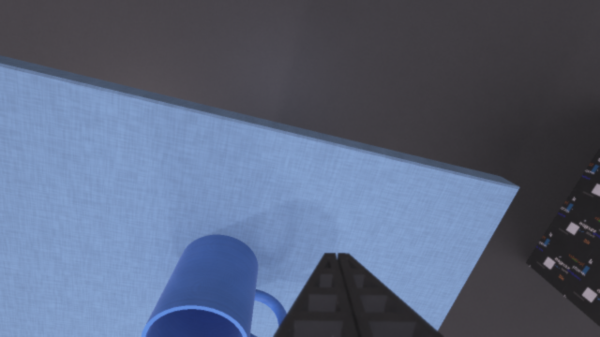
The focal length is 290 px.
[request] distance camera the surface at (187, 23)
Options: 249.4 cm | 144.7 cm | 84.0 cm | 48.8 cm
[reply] 84.0 cm
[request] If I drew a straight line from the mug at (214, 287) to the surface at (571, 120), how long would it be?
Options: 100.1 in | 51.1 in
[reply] 51.1 in
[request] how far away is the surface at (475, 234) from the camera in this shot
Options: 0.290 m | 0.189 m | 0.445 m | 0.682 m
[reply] 0.290 m
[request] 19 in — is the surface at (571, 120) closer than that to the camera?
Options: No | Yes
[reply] No
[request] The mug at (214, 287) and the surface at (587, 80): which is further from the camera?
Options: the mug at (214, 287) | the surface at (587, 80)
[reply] the surface at (587, 80)
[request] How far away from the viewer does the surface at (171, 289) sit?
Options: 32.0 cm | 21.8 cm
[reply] 21.8 cm
